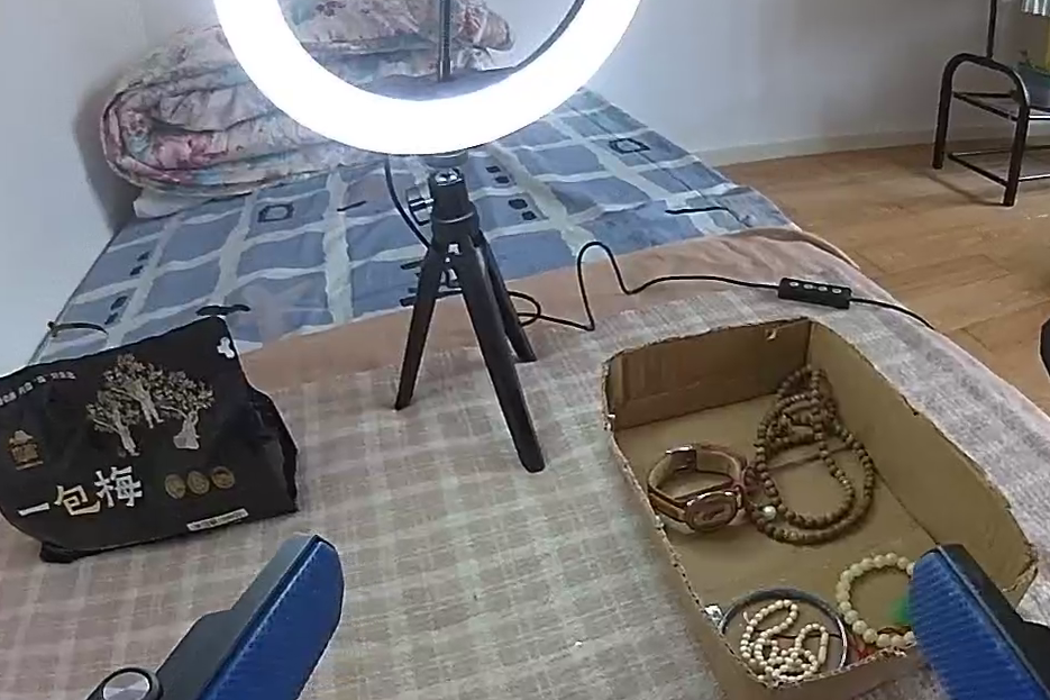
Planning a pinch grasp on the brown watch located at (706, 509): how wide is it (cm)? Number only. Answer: 6.0
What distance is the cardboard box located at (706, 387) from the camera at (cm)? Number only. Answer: 49.4
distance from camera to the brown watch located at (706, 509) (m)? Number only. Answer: 0.395
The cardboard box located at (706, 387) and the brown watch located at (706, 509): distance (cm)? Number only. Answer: 12.0
